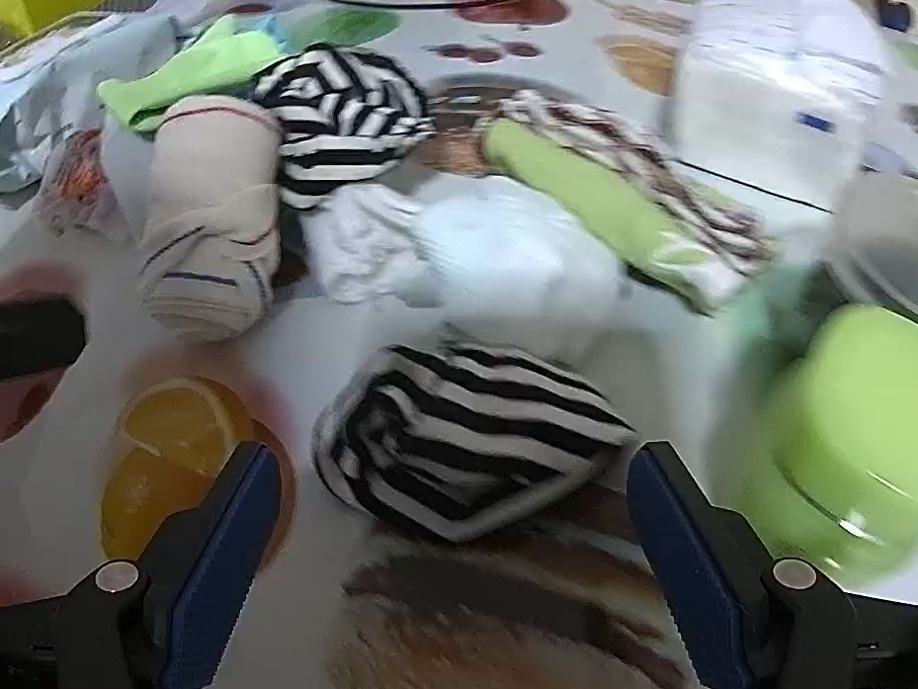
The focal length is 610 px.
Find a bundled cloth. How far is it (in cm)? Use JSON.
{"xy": [460, 439], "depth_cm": 13.7}
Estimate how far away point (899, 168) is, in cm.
25.5
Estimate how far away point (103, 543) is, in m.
0.15
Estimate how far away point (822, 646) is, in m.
0.06
